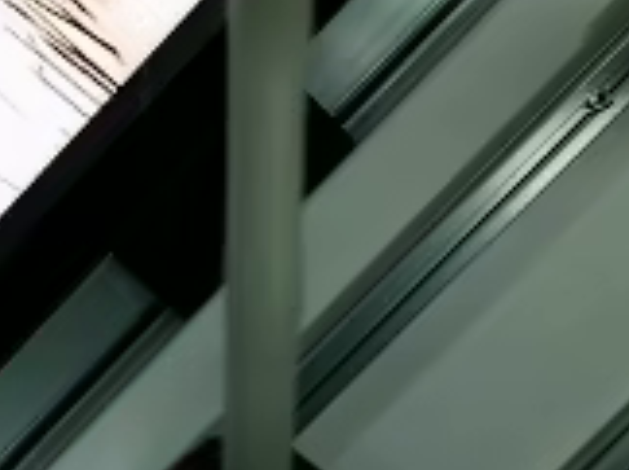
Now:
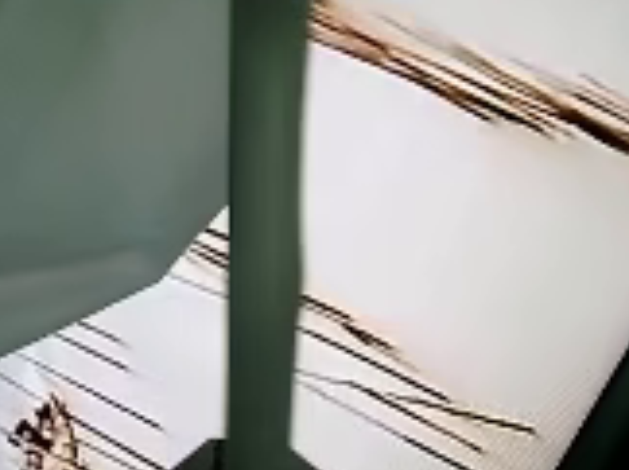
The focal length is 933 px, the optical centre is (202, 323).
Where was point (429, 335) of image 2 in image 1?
out of view
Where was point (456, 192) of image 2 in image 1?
out of view
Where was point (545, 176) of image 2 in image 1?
out of view
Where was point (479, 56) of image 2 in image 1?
out of view
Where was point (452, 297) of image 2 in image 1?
out of view
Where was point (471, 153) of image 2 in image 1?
out of view
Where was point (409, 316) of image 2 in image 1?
out of view
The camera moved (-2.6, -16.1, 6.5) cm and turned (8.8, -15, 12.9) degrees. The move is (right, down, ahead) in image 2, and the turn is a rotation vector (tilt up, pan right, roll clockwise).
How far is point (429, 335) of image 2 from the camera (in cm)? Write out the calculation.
In image 1: out of view, so can't triangulate
Estimated depth ≈ 29.3 cm
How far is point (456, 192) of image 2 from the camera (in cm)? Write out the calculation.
In image 1: out of view, so can't triangulate
Estimated depth ≈ 28.9 cm
